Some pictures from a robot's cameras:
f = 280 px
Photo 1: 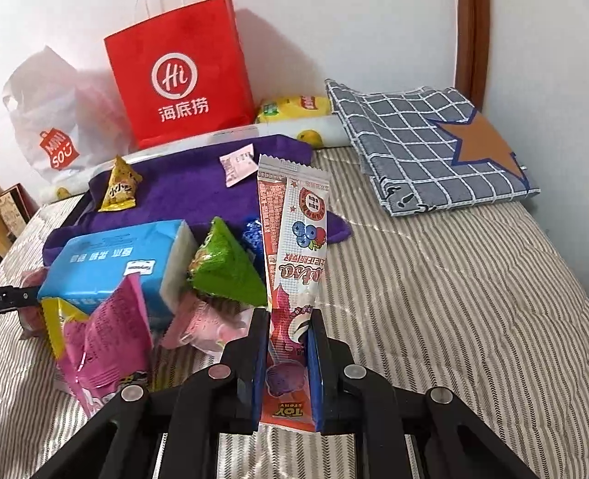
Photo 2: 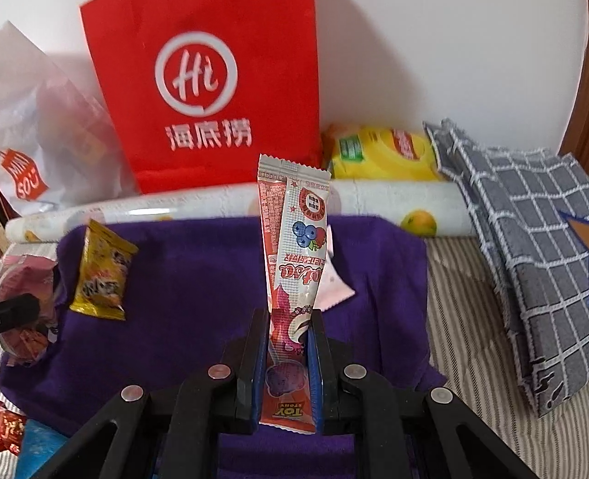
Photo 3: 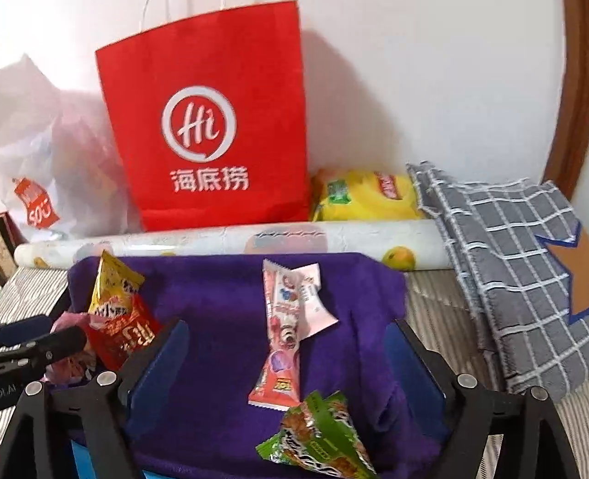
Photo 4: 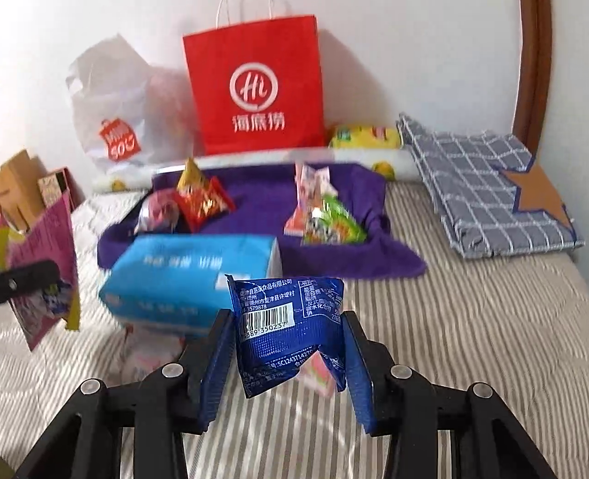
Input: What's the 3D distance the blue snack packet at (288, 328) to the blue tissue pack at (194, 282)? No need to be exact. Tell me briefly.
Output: Estimated: 127 mm.
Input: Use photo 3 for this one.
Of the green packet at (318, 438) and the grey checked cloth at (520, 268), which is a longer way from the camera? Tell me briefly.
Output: The grey checked cloth is the more distant one.
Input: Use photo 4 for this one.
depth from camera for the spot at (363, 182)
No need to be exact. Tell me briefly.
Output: The camera is 381 mm from the spot at (363, 182).
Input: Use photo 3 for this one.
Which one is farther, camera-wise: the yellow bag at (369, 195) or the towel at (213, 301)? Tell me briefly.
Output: The yellow bag is further.
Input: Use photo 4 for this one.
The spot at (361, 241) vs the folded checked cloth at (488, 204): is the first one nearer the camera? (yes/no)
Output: yes
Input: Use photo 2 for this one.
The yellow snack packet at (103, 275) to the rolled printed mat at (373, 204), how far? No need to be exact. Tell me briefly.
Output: They're about 247 mm apart.
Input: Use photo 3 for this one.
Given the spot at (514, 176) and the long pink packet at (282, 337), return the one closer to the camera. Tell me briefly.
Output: The long pink packet at (282, 337) is the nearer one.
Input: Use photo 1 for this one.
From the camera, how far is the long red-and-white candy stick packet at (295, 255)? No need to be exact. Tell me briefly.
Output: Around 105 mm.
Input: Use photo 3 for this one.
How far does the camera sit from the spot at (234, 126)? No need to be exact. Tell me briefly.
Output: I'd estimate 261 mm.
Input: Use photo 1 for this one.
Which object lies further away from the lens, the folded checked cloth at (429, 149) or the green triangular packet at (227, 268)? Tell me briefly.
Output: It would be the folded checked cloth.
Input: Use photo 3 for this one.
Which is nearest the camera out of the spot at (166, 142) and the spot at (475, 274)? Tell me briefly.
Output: The spot at (475, 274), I think.
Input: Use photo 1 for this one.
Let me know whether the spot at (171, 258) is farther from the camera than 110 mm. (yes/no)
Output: yes
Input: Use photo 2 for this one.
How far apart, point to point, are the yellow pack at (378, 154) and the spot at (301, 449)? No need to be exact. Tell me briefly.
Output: Just about 289 mm.
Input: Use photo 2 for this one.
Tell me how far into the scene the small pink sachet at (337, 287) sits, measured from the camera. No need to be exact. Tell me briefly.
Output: Its depth is about 208 mm.
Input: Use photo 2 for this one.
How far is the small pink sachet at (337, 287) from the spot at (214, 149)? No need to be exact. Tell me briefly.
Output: Close to 181 mm.
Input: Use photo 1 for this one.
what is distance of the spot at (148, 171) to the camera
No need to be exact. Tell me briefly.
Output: About 414 mm from the camera.
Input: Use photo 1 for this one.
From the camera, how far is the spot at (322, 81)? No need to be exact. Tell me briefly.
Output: That's 503 mm.
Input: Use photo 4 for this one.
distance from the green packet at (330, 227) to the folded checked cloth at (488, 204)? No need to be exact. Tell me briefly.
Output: The distance is about 243 mm.
